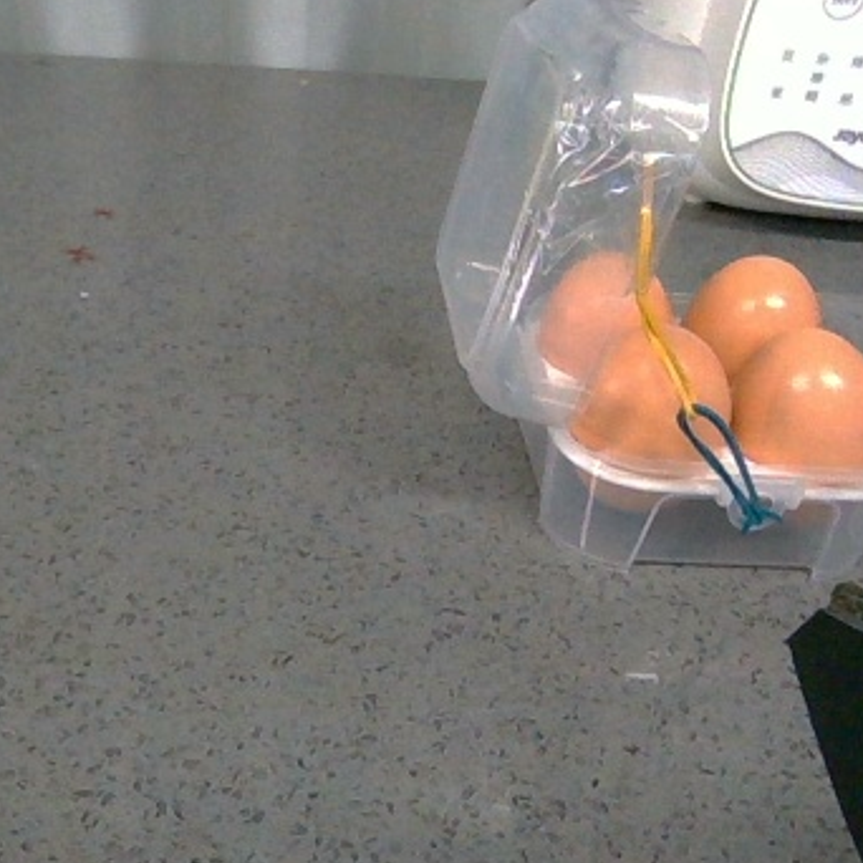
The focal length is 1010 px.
Question: How far apart are the jaw tips and the smooth orange-brown egg @ (811, 399)?
A: 10.5 centimetres
B: 19.4 centimetres
Answer: B

